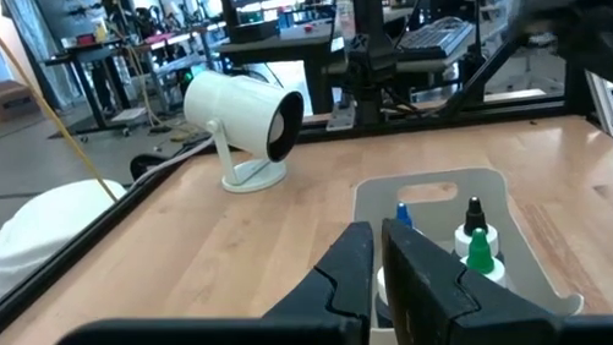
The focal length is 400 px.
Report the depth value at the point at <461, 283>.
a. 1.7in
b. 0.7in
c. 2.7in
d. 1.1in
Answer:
c.
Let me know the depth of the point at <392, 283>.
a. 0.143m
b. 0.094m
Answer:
b.
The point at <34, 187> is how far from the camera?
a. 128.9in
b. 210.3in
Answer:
a.
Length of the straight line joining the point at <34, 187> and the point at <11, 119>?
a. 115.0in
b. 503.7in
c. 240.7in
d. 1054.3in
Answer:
a.
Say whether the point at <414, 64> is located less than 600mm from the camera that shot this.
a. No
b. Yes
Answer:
a.
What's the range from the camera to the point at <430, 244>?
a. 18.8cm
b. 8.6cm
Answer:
b.
